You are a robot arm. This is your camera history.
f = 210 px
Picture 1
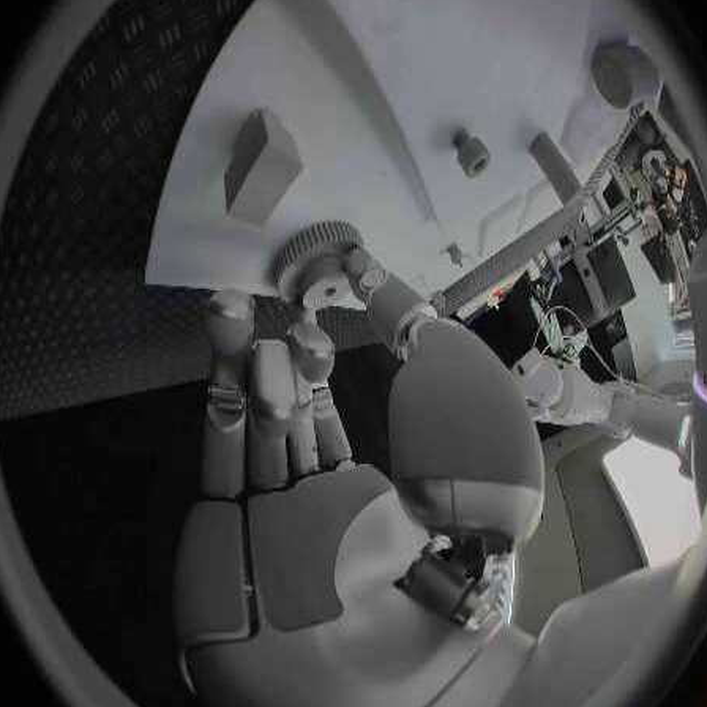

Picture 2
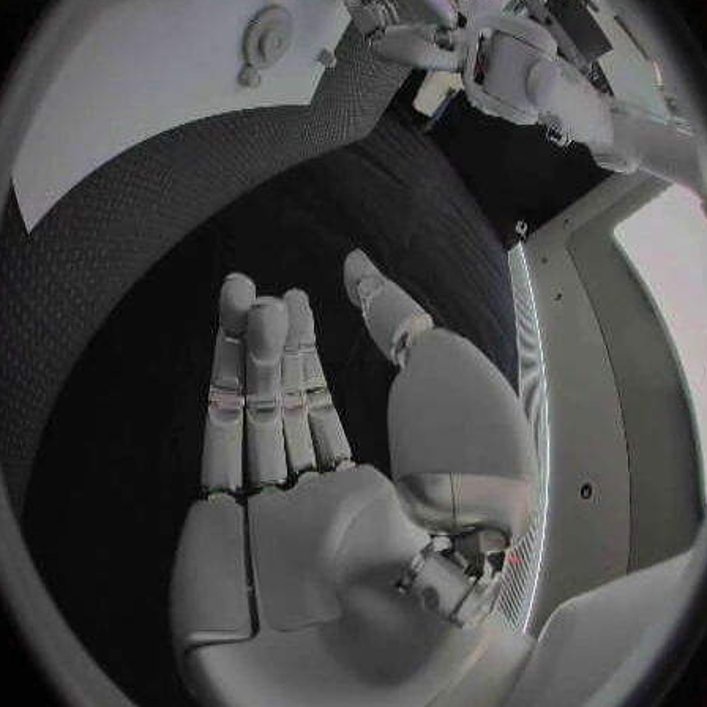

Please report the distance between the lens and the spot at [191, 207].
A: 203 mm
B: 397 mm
A
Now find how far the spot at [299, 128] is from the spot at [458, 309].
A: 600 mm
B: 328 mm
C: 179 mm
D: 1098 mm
D
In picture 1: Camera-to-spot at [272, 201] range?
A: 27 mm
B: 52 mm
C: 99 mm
B
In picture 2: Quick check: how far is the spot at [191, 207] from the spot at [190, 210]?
4 mm
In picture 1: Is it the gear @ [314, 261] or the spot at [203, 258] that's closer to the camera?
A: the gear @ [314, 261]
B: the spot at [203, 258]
B
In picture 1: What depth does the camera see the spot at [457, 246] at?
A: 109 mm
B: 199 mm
B
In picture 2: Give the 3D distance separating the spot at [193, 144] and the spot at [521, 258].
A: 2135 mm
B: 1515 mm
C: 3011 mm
C
